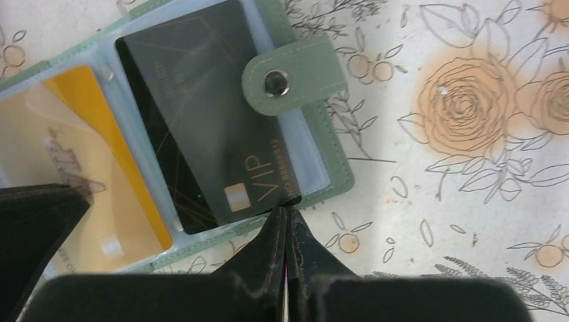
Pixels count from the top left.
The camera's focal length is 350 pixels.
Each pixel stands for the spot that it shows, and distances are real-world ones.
**Question:** How long would a straight line from the spot at (258, 268) to the spot at (339, 201) be? Roughly is fine.
**Answer:** Around 0.08 m

**Question:** Depth-wise, which is further back, the spot at (346, 30) or the spot at (304, 251)?
**Answer:** The spot at (346, 30)

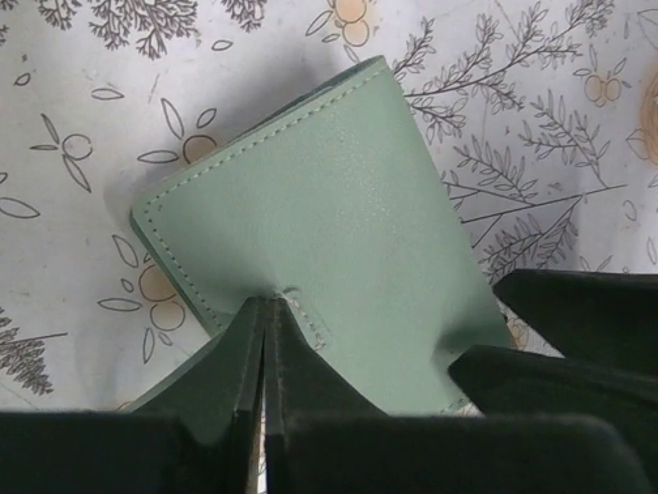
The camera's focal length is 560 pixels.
**Question:** How long would a straight line from the spot at (82, 322) to the spot at (223, 141) be? Roughly is fine.
**Answer:** Around 0.06 m

**Question:** Depth-wise, which is further back, the spot at (133, 357) or the spot at (653, 360)?
**Answer:** The spot at (653, 360)

